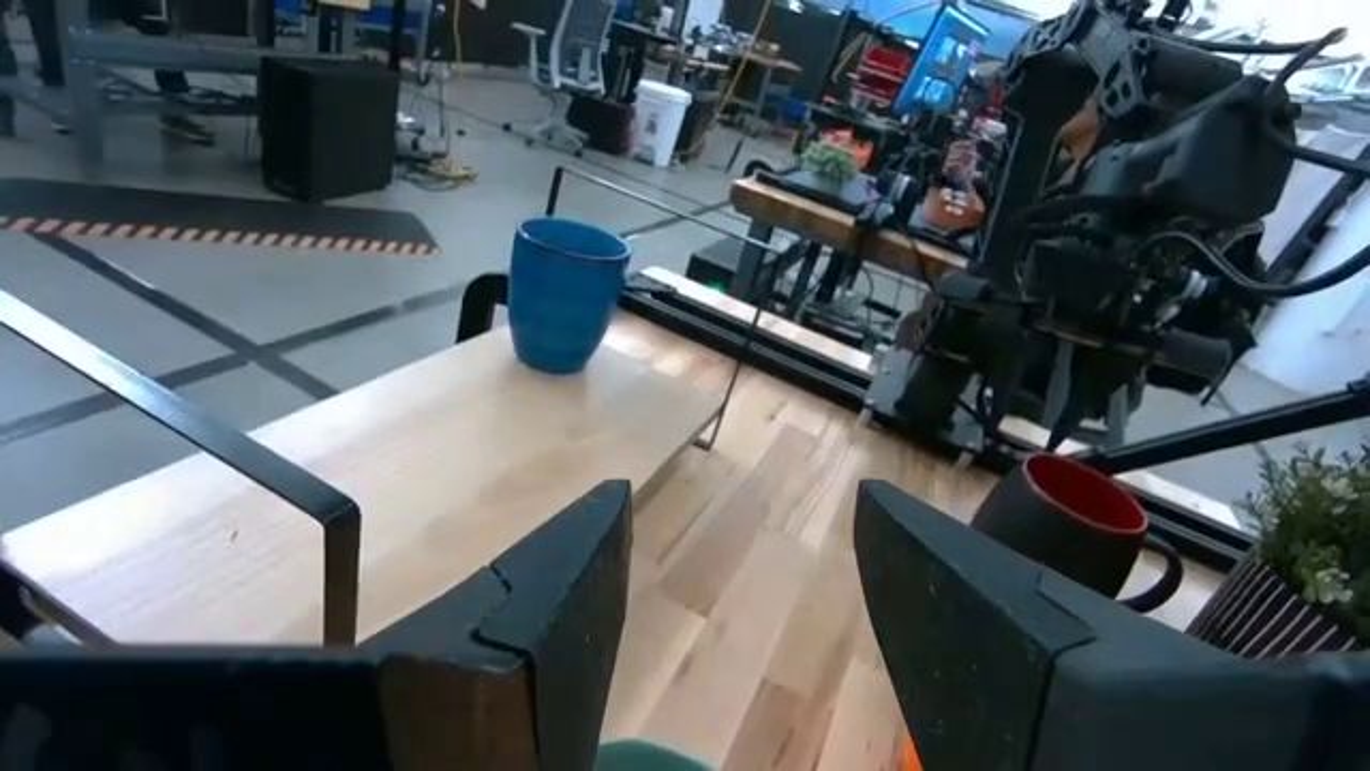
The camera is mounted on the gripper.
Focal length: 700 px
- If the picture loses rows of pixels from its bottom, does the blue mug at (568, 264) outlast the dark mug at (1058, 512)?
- yes
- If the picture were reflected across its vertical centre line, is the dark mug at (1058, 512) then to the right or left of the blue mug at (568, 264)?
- left
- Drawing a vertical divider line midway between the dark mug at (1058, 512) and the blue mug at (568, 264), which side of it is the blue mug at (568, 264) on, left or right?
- left
